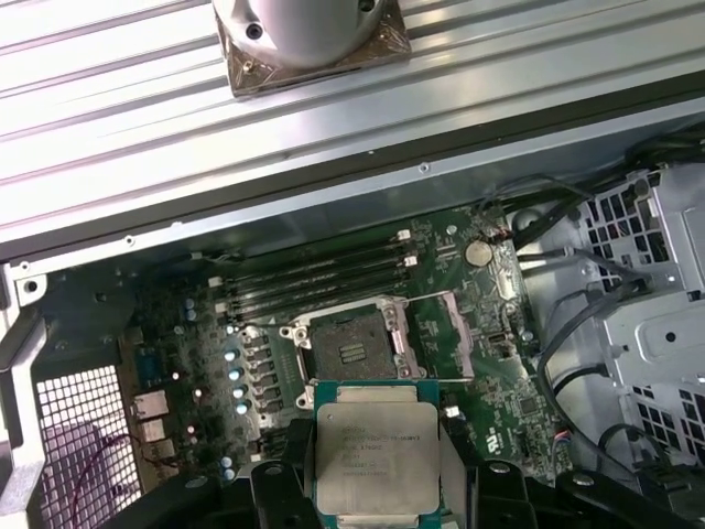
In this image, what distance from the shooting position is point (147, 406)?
31.0cm

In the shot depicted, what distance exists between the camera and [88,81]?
0.379 m

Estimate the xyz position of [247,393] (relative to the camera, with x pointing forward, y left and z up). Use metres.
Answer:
(0.338, 0.079, -0.096)

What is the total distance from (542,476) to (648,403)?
96mm

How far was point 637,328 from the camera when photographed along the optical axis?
0.256m

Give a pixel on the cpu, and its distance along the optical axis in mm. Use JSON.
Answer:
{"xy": [373, 450], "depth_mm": 153}

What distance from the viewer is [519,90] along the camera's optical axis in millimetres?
367

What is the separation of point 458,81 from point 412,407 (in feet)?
1.019

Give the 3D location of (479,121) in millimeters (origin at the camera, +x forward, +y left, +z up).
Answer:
(363, -108, 123)

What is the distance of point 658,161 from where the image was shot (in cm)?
27.1

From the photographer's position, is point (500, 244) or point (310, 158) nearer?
point (500, 244)

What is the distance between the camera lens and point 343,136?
0.372 m

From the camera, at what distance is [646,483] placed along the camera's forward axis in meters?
0.276

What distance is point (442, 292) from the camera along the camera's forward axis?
34.3cm

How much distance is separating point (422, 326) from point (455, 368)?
1.61 inches

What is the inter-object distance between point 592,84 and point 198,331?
14.97 inches

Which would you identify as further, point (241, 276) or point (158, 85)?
point (158, 85)

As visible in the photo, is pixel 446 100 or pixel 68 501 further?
pixel 446 100
